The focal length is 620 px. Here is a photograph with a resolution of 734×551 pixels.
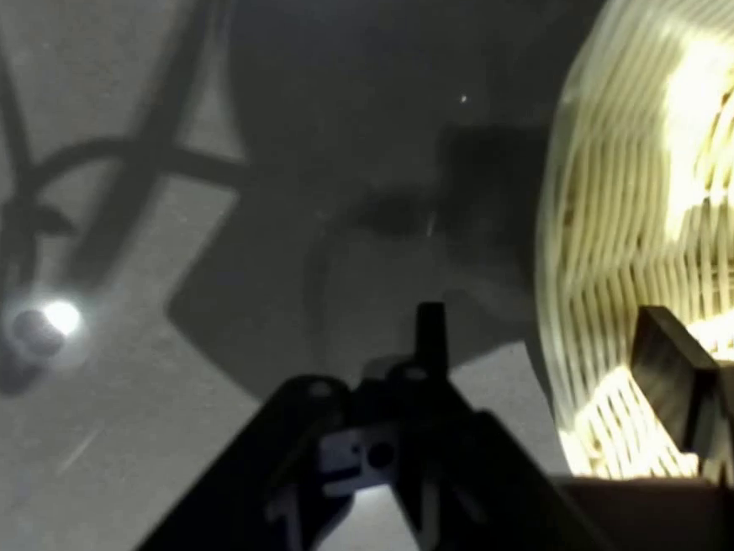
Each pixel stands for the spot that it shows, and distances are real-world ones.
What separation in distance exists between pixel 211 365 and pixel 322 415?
117 millimetres

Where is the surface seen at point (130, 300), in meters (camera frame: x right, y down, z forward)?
(-0.077, 0.008, 0.213)

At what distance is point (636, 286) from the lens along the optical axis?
0.546 ft

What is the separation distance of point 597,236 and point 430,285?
5.8 centimetres

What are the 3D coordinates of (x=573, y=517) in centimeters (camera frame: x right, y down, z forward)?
(2.6, 3.0, 7.4)

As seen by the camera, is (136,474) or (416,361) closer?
(416,361)

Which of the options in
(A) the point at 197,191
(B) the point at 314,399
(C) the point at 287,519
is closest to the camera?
(C) the point at 287,519

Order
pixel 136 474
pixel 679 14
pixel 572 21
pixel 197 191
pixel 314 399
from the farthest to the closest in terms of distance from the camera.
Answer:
pixel 136 474
pixel 197 191
pixel 572 21
pixel 679 14
pixel 314 399

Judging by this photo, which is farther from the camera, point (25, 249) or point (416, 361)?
point (25, 249)

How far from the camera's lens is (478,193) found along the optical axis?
0.604 feet

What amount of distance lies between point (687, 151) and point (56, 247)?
0.638ft

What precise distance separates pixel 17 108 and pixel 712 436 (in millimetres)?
203

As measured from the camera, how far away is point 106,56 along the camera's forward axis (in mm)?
185

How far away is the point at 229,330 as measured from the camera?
212mm

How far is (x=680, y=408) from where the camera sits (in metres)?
0.13

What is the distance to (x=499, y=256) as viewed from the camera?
19.0cm

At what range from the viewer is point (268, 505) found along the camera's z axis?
0.09 m

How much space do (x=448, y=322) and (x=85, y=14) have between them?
13.8cm

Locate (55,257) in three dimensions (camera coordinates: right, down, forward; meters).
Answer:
(-0.099, -0.006, 0.210)

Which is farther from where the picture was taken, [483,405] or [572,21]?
[483,405]

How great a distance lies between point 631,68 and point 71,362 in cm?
20.0

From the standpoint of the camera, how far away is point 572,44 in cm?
16.5

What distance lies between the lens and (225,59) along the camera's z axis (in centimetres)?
18.0
